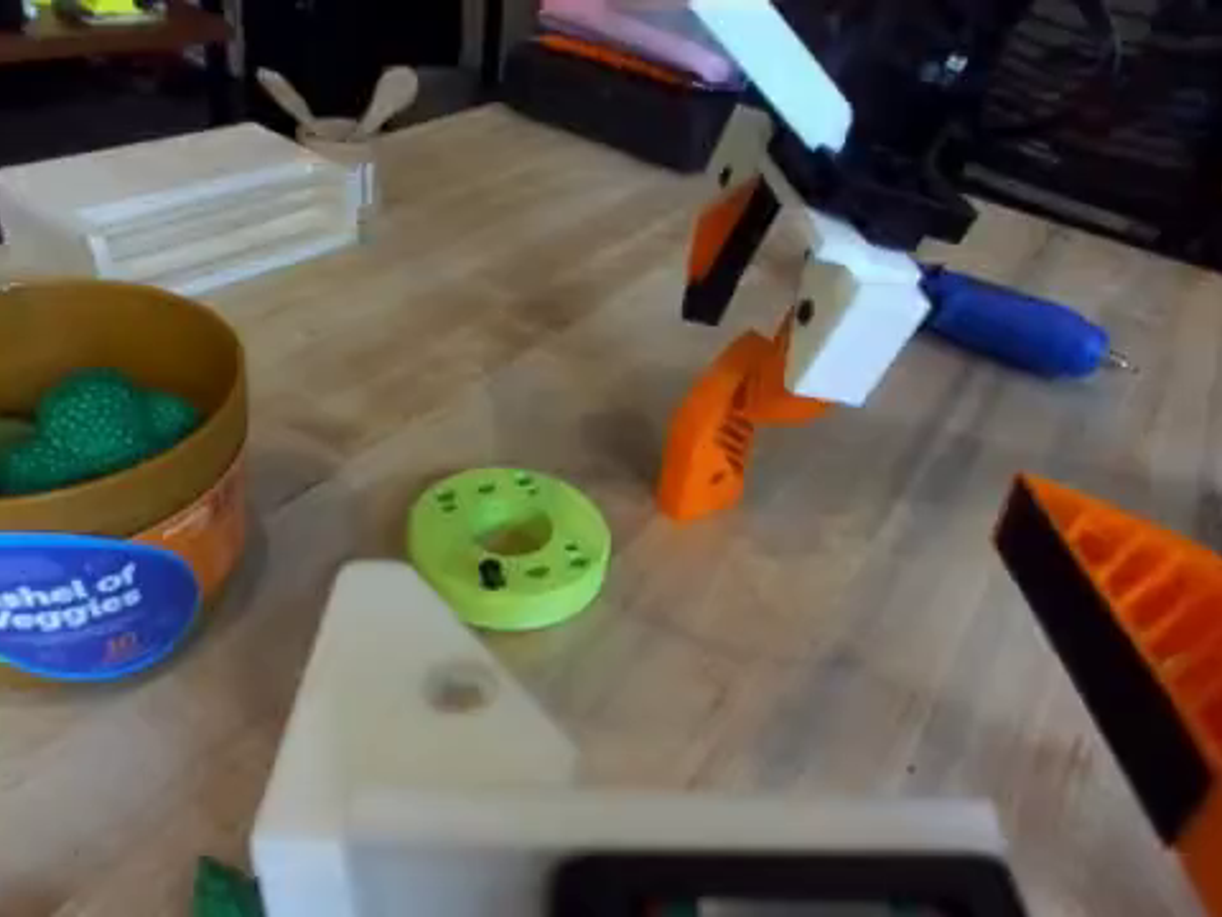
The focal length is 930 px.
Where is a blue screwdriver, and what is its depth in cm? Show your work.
Location: (1001, 322)
Edge pixels: (1015, 365), (1035, 299)
Apparent size = √((1035 − 1015)² + (365 − 299)²) = 69 px
True size ≈ 4.4 cm
Depth = focal length × true size ÷ apparent size = 930 × 4.4 ÷ 69 = 59.3 cm
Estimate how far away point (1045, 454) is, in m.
0.544
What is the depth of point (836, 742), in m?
0.356
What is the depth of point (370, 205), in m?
0.700
